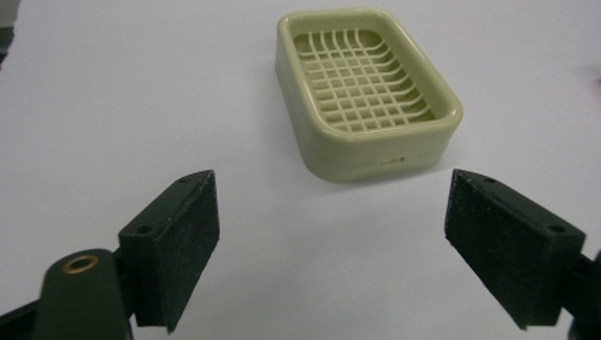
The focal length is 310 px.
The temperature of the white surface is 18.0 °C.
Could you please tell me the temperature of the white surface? The temperature of the white surface is 18.0 °C.
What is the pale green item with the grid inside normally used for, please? Holding a bar of soap
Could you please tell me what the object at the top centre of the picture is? It is a pale green plastic soap dish.
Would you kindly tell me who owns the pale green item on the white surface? Can't tell from the photo
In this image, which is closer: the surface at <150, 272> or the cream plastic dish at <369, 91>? the surface at <150, 272>
